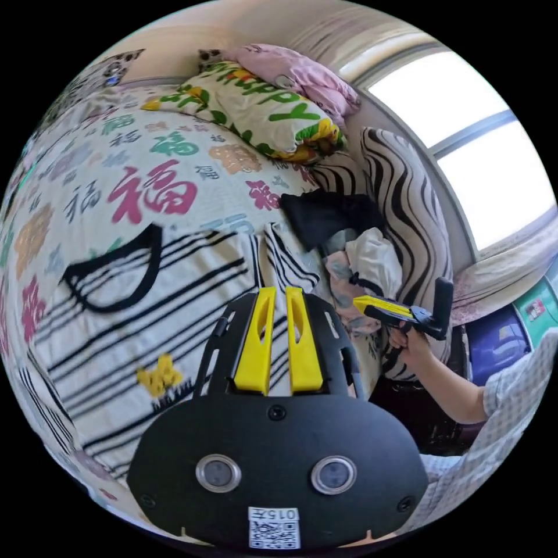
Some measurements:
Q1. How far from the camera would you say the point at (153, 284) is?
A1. 233 millimetres

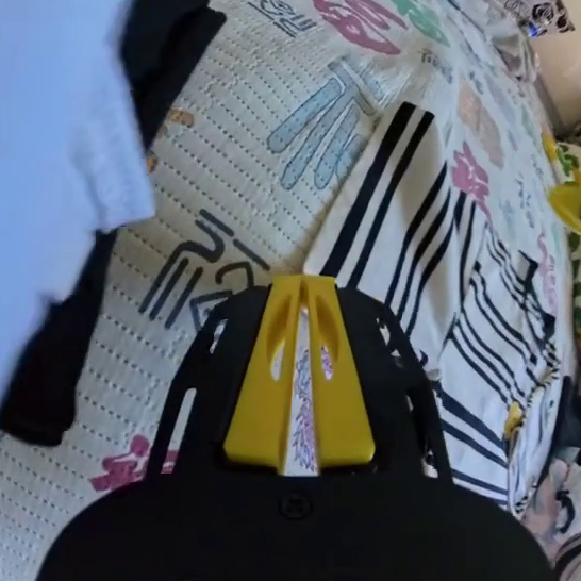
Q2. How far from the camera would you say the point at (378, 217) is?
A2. 258 millimetres

